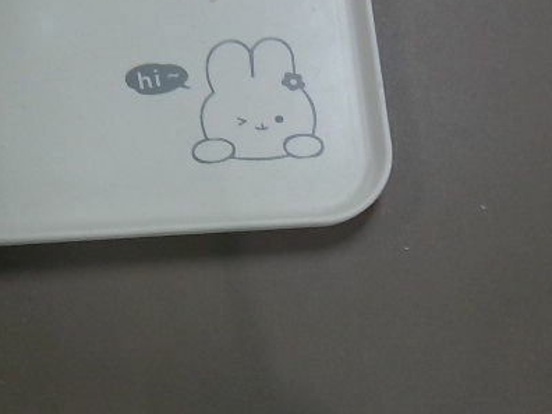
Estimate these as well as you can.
Find the depth of the spot at 202,138. No need to be exact.
approximately 30 cm
Find the depth of the spot at 527,378. No need to be exact.
approximately 27 cm
Find the depth of the spot at 169,247. No need to be exact.
approximately 28 cm
